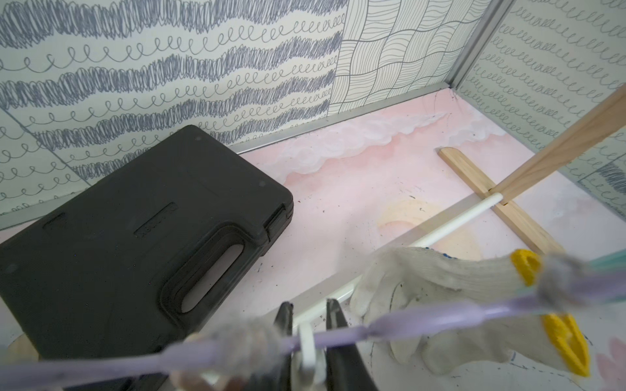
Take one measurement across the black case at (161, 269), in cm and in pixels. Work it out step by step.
Real span ≈ 18.5 cm
Endpoints: (103, 178), (198, 327)
Span in the image = √((198 − 103)² + (327 − 178)²) = 177 px
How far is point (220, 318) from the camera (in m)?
0.239
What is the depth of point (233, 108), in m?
0.346
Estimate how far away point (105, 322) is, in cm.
17.6
